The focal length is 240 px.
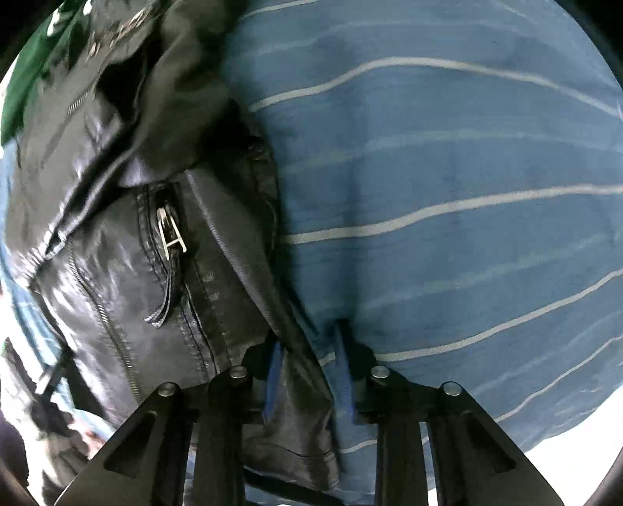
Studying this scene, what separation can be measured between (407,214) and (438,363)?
3.11 inches

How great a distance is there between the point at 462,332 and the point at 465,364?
21 mm

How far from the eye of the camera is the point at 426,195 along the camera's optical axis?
0.095m

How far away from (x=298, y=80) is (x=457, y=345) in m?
0.157

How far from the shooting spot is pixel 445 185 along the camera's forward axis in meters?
0.094

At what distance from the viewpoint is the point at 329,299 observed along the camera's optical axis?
10.7 centimetres

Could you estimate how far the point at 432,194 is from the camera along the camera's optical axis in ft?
0.311

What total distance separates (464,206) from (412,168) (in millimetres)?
32

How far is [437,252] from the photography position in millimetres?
98

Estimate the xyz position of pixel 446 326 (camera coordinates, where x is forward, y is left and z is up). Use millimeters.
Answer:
(104, -70, -32)

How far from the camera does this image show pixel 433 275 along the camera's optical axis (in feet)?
0.329

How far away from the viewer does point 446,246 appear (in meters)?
0.098

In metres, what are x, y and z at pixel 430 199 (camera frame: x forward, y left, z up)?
(0.095, -0.055, 0.029)

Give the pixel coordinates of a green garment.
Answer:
(27, 78)

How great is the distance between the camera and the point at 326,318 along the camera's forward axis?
0.108 meters
